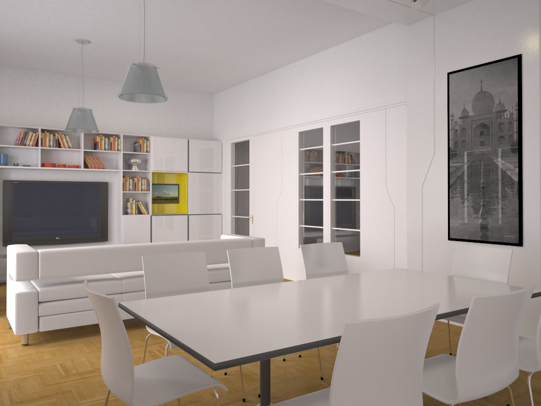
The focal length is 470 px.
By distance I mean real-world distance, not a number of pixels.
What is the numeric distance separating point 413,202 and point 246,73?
412cm

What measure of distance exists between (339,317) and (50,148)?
22.5ft

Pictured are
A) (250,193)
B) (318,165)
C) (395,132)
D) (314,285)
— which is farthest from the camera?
(250,193)

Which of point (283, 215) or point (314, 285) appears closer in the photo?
point (314, 285)

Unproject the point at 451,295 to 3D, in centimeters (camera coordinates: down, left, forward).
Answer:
(63, -112, 291)

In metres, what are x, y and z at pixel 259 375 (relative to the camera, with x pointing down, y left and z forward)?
(1.22, 0.08, 3.13)

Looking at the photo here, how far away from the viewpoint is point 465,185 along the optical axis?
4790 millimetres

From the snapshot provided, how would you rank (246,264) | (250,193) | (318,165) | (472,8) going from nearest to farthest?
(246,264)
(472,8)
(318,165)
(250,193)

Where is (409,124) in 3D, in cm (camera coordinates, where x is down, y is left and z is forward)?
(-79, -160, 540)

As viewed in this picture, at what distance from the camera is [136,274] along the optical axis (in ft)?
16.1

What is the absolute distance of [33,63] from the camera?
24.9 feet

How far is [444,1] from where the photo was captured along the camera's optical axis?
476cm

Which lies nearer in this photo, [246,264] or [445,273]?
[246,264]

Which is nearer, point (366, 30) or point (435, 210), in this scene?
point (435, 210)

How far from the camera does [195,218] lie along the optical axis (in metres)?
9.20

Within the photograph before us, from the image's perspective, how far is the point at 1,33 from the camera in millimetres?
6197

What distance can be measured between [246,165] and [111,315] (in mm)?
7838

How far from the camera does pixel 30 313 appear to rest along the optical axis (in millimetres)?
4155

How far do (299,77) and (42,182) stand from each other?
15.2ft

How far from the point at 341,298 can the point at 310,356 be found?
1353mm

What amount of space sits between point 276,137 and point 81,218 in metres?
3.71

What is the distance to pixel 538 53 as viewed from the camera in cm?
421

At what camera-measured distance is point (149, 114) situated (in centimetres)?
910
